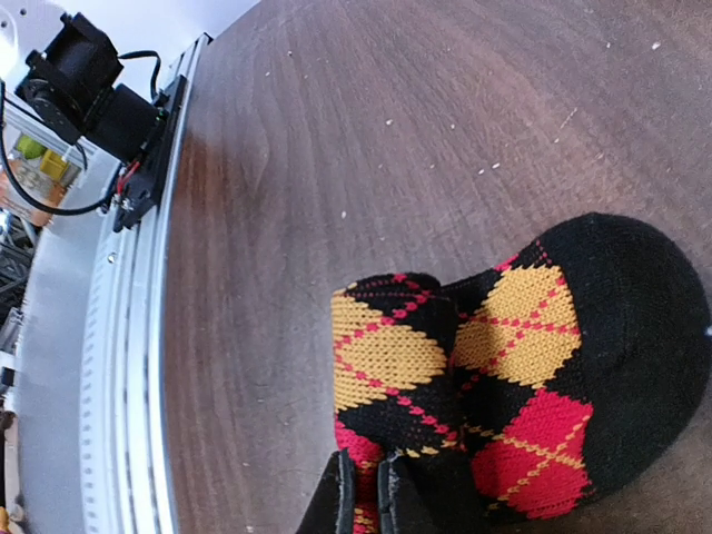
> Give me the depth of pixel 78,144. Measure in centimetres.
47.2 centimetres
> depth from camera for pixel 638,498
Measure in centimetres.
6.7 centimetres
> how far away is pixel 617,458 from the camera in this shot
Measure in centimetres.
6.8 centimetres
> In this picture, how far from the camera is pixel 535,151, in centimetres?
12.0 centimetres
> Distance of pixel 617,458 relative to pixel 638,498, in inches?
0.7 inches
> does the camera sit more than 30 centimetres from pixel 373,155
Nope
